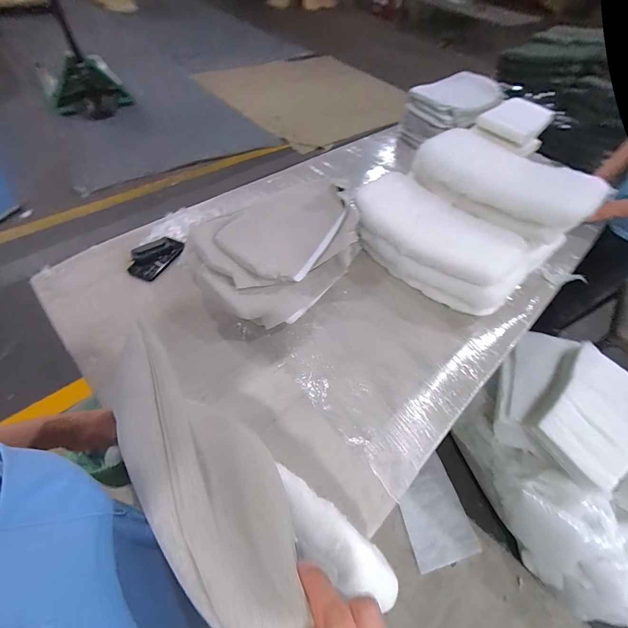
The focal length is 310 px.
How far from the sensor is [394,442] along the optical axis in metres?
0.644

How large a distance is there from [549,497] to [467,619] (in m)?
0.510

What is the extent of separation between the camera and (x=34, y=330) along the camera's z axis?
1.502 meters

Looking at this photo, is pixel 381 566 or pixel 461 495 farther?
pixel 461 495

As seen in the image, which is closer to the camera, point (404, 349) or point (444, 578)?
point (404, 349)

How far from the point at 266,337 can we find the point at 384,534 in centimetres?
97.5

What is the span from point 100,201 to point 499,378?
8.296 ft

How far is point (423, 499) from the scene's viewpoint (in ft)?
4.099

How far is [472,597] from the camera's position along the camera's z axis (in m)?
1.086

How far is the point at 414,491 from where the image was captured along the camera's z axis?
1.260 metres

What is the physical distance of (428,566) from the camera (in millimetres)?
1124

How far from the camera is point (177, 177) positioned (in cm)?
234.3

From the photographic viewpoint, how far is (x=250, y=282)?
738 mm

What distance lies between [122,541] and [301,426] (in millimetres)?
431

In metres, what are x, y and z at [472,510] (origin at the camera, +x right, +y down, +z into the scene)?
(0.642, 0.793, 1.249)

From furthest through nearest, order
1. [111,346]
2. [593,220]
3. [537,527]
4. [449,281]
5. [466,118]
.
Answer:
[466,118] > [593,220] > [537,527] > [449,281] > [111,346]

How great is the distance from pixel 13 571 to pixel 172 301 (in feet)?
2.186

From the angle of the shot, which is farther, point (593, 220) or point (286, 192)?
point (593, 220)

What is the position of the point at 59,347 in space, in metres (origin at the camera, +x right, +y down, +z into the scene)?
(-1.260, 0.168, 1.529)

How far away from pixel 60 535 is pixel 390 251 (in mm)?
850

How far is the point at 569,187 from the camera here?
0.729m

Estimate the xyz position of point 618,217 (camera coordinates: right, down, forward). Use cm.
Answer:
(106.7, -33.9, 108.5)

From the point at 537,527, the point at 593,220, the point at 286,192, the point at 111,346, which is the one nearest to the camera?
the point at 111,346
